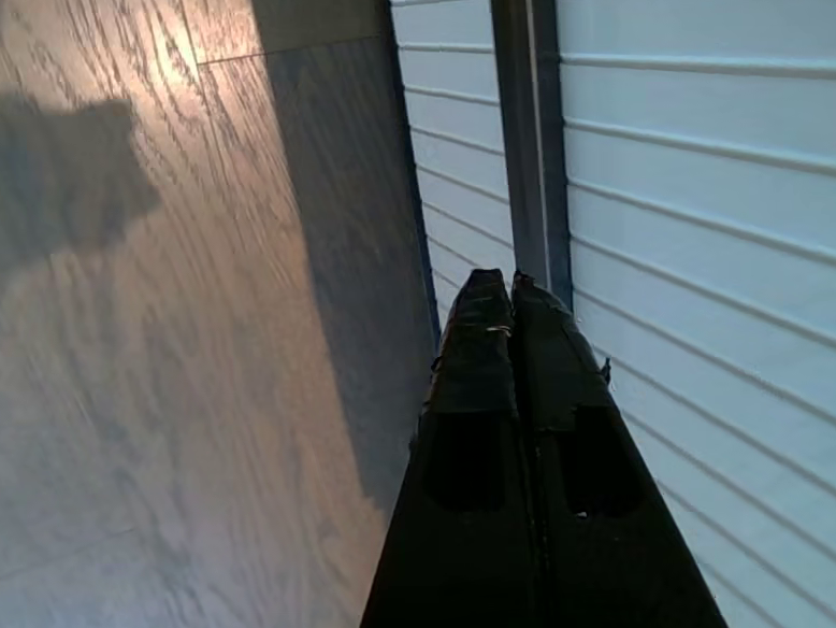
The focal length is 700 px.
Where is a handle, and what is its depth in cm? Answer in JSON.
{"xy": [528, 106], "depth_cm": 23.9}
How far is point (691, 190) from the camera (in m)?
0.200
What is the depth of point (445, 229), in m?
0.380
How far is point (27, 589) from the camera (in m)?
0.500
